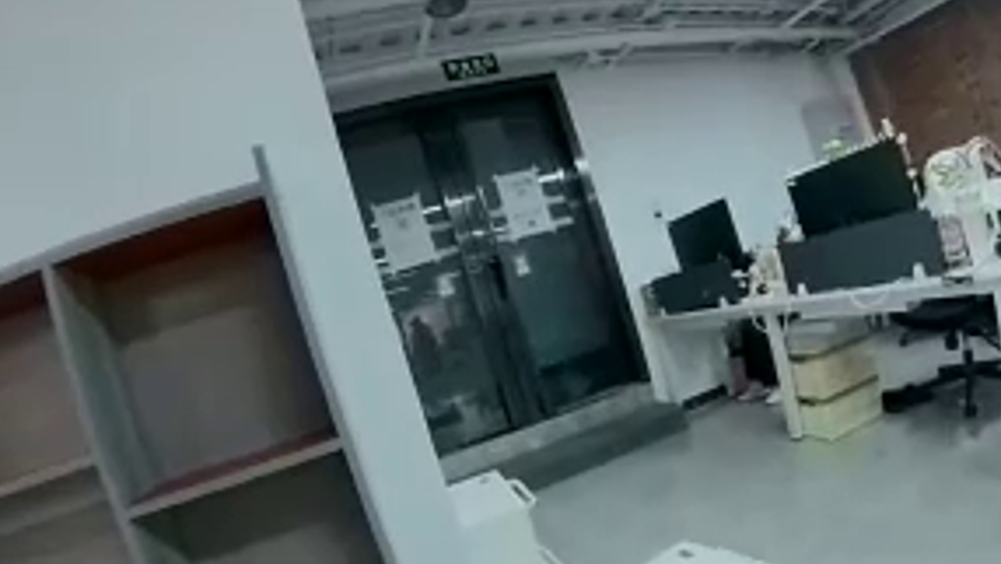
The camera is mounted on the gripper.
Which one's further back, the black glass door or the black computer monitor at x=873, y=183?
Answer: The black glass door
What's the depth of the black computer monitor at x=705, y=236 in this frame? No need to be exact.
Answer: 2.95m
